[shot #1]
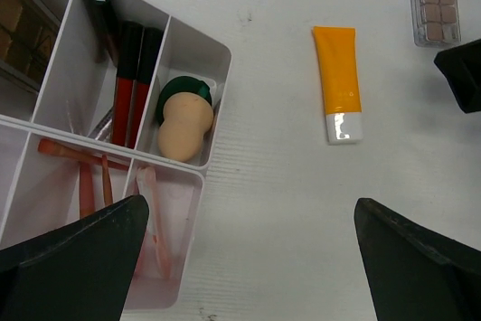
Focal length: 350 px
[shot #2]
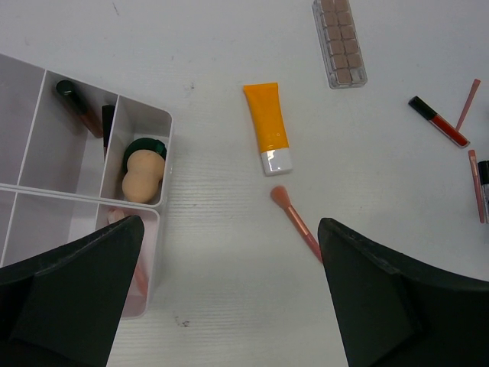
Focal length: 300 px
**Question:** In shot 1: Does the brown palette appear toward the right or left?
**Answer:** Left

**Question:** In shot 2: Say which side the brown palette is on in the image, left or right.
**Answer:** Right

